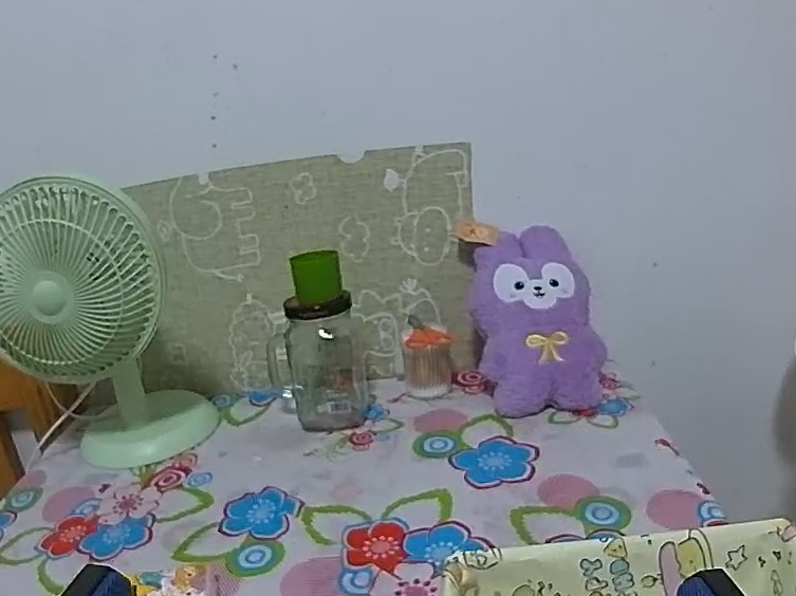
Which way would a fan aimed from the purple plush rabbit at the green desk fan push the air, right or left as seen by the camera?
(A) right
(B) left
B
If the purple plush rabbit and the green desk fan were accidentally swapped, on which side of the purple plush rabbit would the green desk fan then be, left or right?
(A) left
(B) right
B
